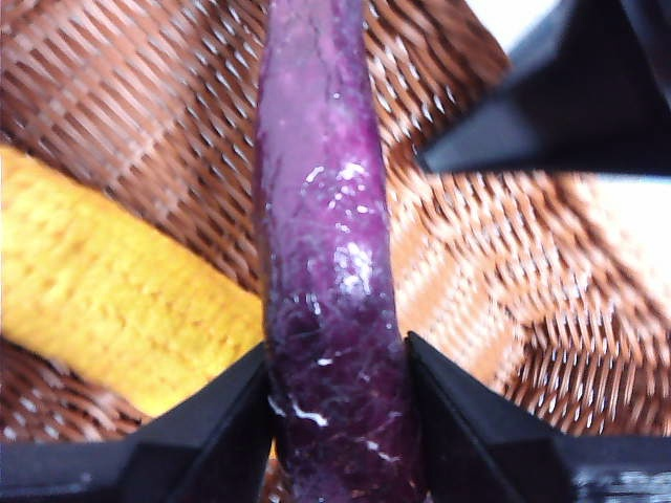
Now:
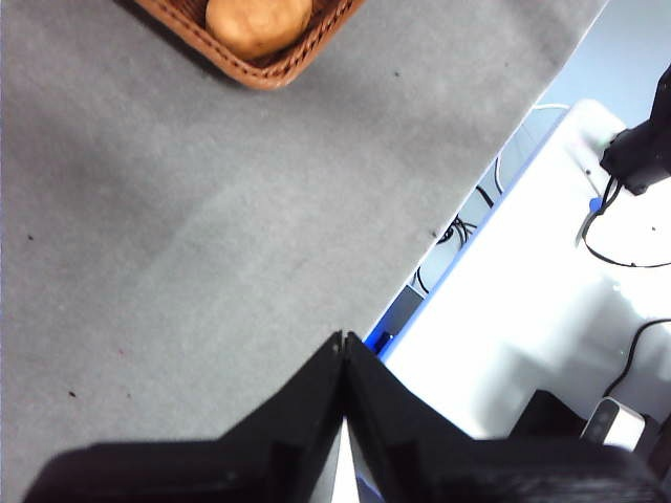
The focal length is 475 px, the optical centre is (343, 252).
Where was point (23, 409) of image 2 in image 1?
out of view
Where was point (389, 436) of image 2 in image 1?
on the gripper
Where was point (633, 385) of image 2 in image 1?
out of view
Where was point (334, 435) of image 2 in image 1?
on the gripper
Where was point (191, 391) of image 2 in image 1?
out of view
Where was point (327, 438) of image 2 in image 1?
on the gripper
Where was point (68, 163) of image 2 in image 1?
out of view
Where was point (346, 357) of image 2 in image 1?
on the gripper
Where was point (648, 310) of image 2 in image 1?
out of view
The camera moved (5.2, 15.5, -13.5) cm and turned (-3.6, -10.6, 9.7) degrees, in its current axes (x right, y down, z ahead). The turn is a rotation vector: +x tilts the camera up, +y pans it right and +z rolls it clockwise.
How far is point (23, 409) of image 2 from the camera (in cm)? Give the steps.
In image 1: out of view, so can't triangulate
Depth by eye ≈ 34.3 cm
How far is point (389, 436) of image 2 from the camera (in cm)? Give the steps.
In image 1: it moves with the camera, so can't triangulate
Depth by eye ≈ 7.9 cm
